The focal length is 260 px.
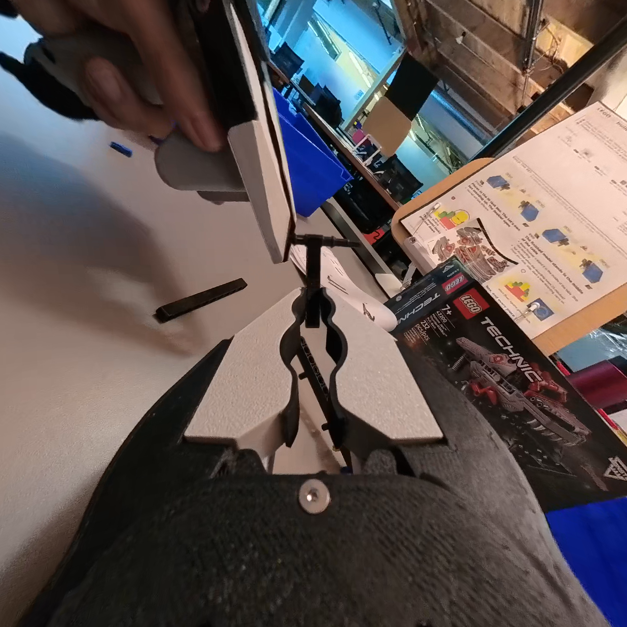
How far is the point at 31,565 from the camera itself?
8.3 centimetres

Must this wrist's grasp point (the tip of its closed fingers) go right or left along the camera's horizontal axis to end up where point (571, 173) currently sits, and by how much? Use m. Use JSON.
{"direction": "right", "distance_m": 0.443}

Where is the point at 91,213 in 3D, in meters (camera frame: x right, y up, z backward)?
(-0.150, 0.068, -0.178)

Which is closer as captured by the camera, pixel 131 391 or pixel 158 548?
pixel 158 548

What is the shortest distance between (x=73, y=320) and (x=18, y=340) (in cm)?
2.1

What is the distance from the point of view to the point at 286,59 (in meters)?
3.205

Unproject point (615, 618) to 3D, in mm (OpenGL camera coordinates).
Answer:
(303, -305, -264)

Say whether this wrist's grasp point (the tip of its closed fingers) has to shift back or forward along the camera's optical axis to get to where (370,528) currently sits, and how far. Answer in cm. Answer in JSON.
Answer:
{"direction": "back", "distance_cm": 10.7}

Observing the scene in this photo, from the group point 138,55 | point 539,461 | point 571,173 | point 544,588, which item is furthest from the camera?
point 571,173

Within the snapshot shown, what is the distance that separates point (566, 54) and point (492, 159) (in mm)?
5574

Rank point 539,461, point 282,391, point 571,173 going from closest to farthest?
point 282,391, point 539,461, point 571,173

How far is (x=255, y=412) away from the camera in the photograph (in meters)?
0.069

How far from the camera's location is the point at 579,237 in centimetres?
42.3

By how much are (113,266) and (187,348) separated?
0.070 metres

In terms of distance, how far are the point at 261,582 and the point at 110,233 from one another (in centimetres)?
21.2

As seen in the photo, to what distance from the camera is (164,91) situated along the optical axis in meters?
0.109

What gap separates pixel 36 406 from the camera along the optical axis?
0.105m

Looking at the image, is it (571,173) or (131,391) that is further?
(571,173)

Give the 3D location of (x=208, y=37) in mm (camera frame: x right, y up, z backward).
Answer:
(-38, 101, -96)

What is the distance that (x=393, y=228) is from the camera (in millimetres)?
492

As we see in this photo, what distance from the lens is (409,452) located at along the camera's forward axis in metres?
0.061

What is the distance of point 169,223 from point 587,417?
458 millimetres

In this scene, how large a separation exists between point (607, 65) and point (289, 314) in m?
4.682

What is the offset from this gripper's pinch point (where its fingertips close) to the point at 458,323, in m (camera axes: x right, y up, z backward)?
(0.188, -0.028, -0.187)

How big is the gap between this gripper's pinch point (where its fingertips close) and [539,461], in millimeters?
355

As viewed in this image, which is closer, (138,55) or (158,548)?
(158,548)

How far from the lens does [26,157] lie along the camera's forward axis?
169 millimetres
